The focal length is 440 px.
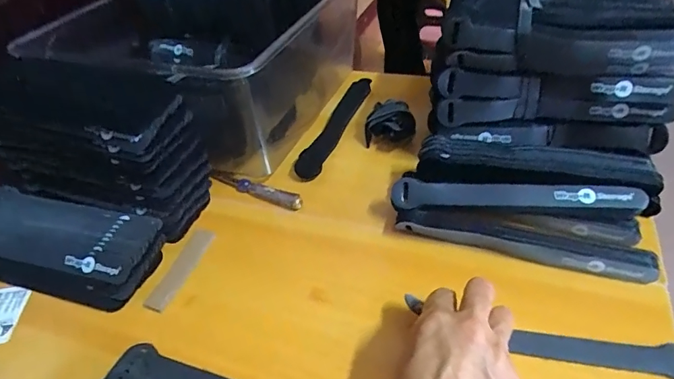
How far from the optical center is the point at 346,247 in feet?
1.320

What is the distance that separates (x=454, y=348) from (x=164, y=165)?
0.286 m

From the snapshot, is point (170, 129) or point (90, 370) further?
point (170, 129)

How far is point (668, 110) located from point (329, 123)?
342 mm

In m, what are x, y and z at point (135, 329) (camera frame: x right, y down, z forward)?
(-0.163, 0.113, 0.354)

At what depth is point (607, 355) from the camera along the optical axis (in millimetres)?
303

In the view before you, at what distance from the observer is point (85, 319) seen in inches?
14.55

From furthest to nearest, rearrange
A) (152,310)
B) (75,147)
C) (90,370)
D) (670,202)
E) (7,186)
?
1. (670,202)
2. (7,186)
3. (75,147)
4. (152,310)
5. (90,370)

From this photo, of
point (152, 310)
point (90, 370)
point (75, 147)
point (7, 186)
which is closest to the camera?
point (90, 370)

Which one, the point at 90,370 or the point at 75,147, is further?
the point at 75,147

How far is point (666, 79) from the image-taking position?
363 mm

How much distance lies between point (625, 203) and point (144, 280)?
41.1 centimetres

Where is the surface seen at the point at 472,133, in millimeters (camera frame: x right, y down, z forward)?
(135, -55, 437)

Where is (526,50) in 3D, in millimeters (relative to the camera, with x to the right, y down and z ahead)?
(167, -123, 388)

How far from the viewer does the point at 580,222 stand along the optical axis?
36.3 cm

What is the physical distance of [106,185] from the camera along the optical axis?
0.423 meters

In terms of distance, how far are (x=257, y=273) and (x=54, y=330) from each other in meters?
0.173

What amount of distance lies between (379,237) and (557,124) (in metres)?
0.198

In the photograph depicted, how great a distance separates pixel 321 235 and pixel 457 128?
0.174 m

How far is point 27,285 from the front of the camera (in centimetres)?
40.5

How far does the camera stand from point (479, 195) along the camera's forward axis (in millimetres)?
376

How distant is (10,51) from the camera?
1.444ft

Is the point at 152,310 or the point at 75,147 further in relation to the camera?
the point at 75,147
